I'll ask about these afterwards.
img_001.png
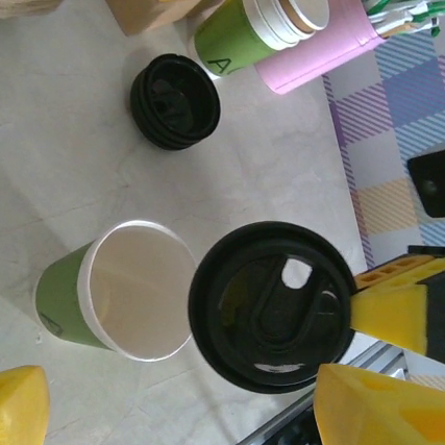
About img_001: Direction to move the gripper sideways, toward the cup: left.
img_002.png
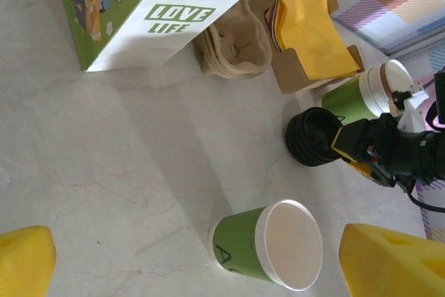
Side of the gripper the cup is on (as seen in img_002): right
